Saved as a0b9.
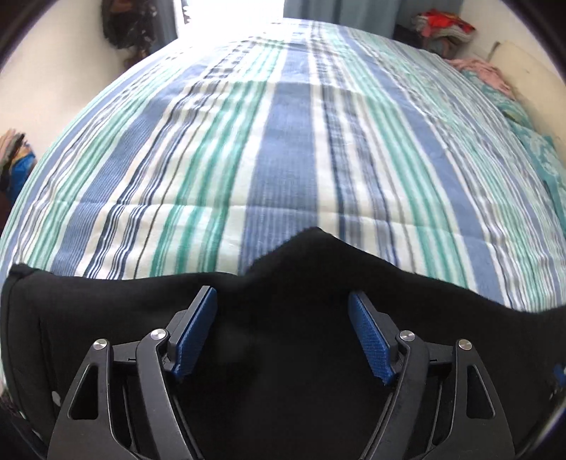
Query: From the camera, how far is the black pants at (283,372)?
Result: 99 millimetres.
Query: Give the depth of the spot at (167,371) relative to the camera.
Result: 58 millimetres or so.
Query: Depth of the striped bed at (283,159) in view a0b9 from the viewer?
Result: Close to 193 millimetres.
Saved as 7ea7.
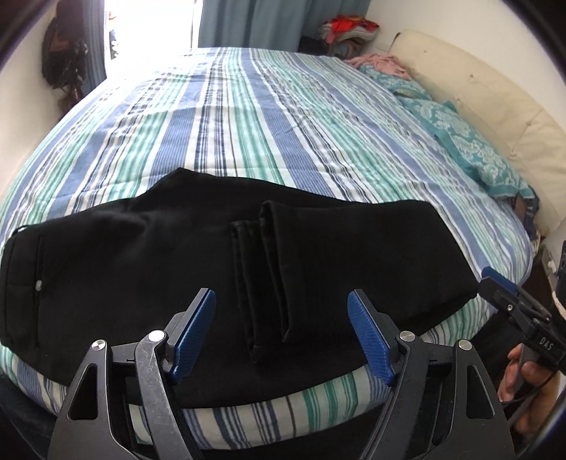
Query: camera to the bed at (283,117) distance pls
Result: It's roughly 443 millimetres from the lens.
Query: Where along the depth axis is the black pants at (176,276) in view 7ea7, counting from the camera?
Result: About 175 millimetres from the camera.
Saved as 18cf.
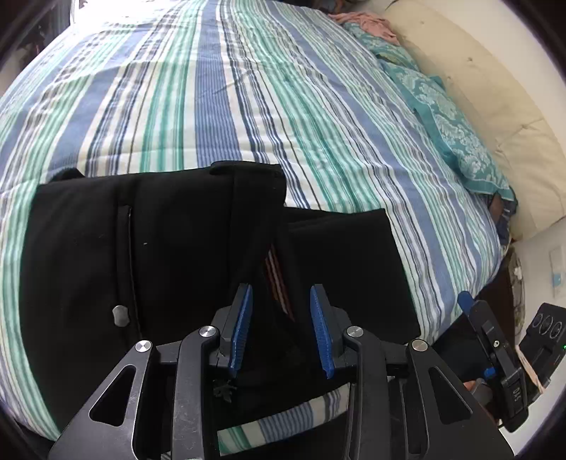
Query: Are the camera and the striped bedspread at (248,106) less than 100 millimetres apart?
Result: no
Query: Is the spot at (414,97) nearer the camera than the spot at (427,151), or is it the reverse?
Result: The spot at (427,151) is in front.
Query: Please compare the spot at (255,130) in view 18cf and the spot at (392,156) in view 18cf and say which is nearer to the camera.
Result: The spot at (255,130) in view 18cf, by the look of it.
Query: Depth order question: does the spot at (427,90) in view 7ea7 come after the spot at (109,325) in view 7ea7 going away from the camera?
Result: yes
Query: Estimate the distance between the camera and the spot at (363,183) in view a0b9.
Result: Approximately 183 millimetres.
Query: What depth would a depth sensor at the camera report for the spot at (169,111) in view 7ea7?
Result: Roughly 390 millimetres.
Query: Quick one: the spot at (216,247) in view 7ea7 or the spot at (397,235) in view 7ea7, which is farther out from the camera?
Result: That would be the spot at (397,235) in view 7ea7.
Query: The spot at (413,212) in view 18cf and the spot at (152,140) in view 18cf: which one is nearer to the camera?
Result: Going with the spot at (152,140) in view 18cf.
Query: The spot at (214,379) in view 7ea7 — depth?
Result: Around 136 millimetres.
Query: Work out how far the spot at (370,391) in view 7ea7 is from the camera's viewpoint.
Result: Approximately 154 millimetres.
